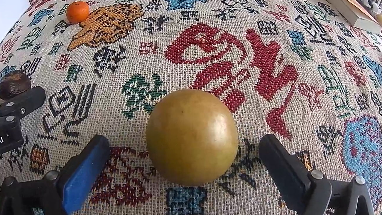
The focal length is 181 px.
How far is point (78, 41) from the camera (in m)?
0.18
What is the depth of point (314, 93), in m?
0.13
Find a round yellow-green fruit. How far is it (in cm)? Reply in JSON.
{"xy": [192, 136], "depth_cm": 7.2}
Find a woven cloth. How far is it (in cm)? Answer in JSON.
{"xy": [210, 47], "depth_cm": 16.4}
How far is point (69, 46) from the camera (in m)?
0.17
